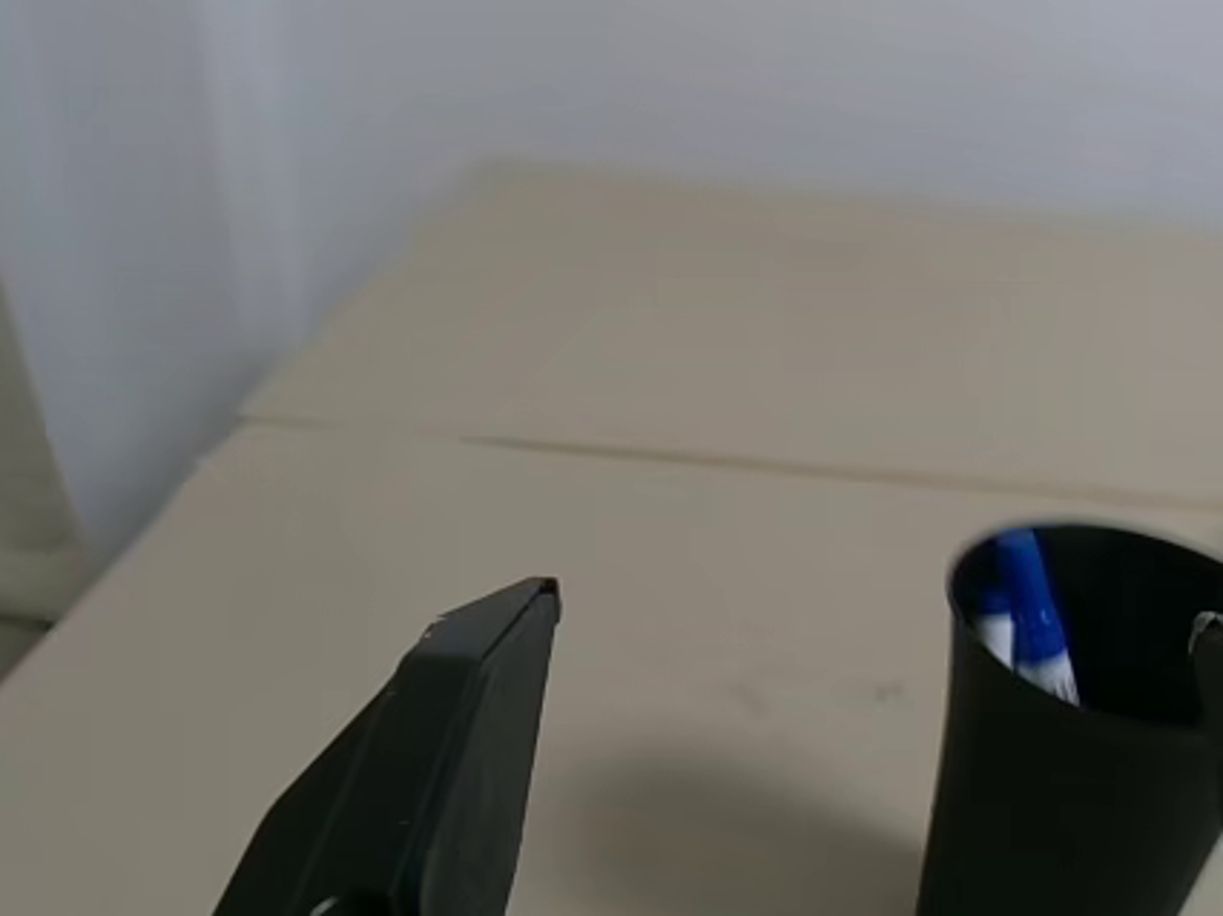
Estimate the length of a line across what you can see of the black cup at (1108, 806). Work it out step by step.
Physical size ≈ 6.8 cm
Opposite edges: (945, 722), (1208, 858)
Apparent size = √((1208 − 945)² + (858 − 722)²) = 296 px
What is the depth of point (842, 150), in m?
1.070
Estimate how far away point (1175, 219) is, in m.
1.129
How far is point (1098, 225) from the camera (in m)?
1.052
